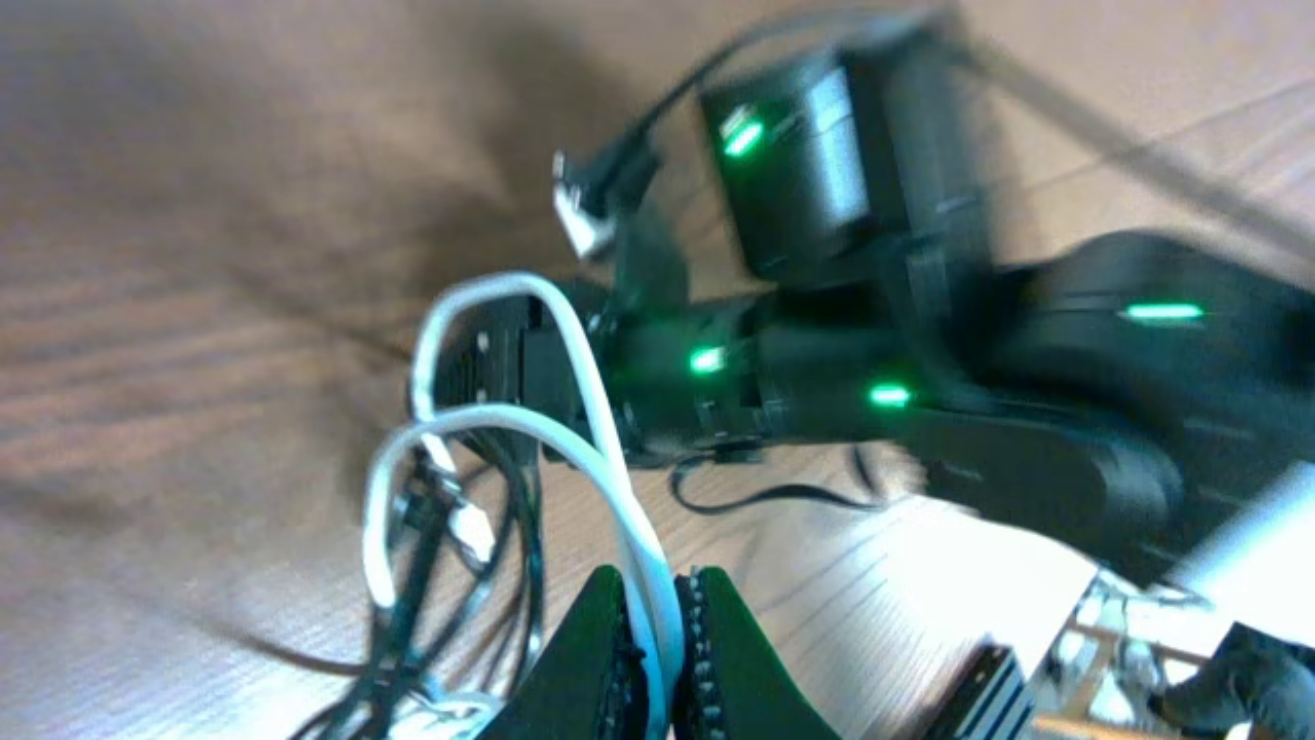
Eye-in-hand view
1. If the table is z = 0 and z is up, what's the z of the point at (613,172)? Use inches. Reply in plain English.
Relative to the table, the height of the point at (613,172) is 4.3 inches.
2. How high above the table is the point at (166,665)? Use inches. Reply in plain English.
The point at (166,665) is 0.0 inches above the table.
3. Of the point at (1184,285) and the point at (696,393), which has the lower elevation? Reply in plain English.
The one that's lower is the point at (696,393).
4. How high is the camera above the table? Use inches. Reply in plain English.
The camera is 12.8 inches above the table.
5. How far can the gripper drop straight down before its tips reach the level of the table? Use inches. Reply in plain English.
The fingertips are 9.5 inches off the table.
